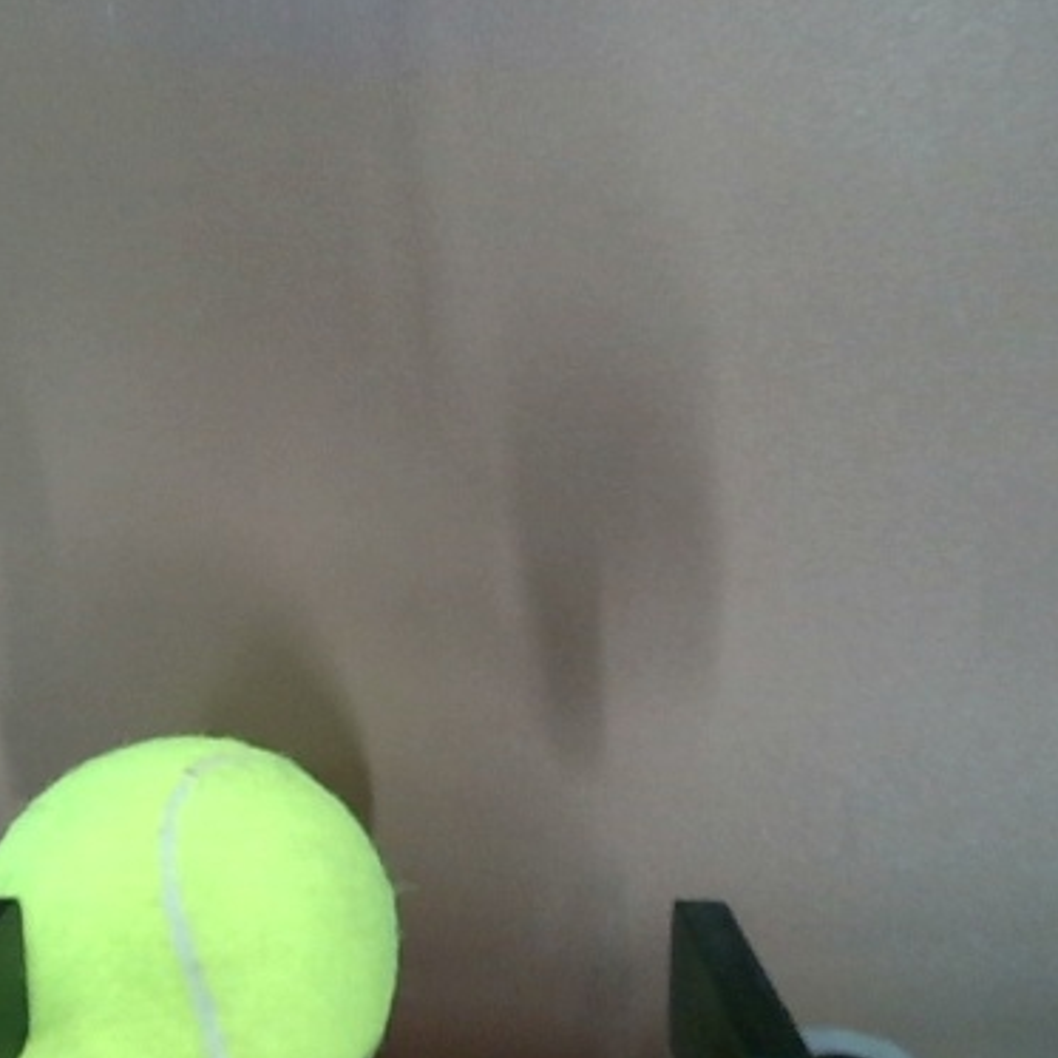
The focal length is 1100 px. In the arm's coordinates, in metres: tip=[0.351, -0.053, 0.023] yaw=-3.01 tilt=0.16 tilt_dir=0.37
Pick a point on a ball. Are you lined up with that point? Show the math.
Ball: at (199, 962)
Where the gripper would land: (360, 925)
Error right in the image ~ -0.016 m
Error up in the image ~ 0.007 m, after correcting for the viewing angle (in raw pixels, the point is below the landing spot)
Image right, in the arm's axes = (cos(yaw), sin(yaw)) = (cos(-3.01), sin(-3.01)) = (-0.991, -0.131)
Image up, in the arm's axes = (-sin(yaw), cos(yaw)) = (0.131, -0.991)
Move = error right * image right + error up * image up = -0.016 * (-0.991, -0.131) + 0.007 * (0.131, -0.991) = (0.017, -0.005) m
New position = tip + move = (0.351, -0.053) + (0.017, -0.005) = (0.368, -0.058) m
Distance to move = sqrt(0.017**2 + (-0.005)**2) = 0.018 m
Lined up (within 0.02 m)? 0.018 < 0.02, so yes
